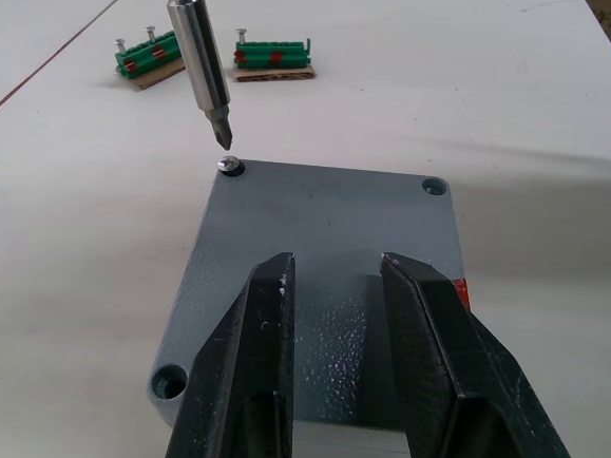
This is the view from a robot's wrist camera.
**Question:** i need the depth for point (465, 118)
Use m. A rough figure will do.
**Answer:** Depth: 0.25 m.

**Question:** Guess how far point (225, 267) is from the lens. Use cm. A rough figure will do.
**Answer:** Maybe 11 cm.

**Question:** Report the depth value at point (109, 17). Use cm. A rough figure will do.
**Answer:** Maybe 33 cm.

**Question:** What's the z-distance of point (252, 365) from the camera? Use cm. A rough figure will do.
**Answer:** Depth: 6 cm.

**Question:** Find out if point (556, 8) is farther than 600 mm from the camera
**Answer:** no

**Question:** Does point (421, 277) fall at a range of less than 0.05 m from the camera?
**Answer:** no

